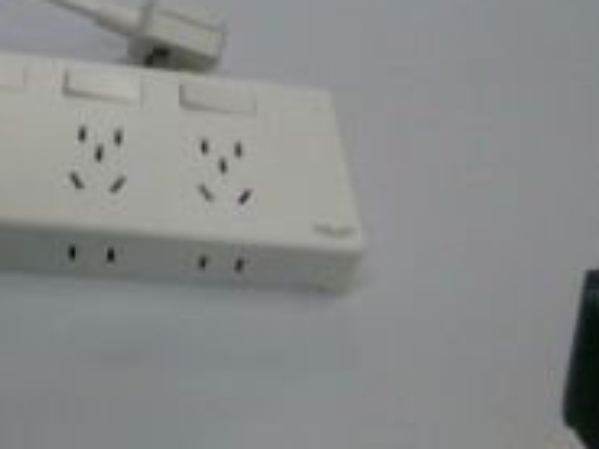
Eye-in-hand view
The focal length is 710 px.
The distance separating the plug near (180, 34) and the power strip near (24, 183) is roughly 4 inches.
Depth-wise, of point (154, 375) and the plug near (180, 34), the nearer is point (154, 375).
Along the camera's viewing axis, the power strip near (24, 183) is 9 inches out.
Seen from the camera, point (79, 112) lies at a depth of 10 inches.
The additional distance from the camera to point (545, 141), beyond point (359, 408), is 5 inches.
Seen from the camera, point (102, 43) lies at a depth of 13 inches.
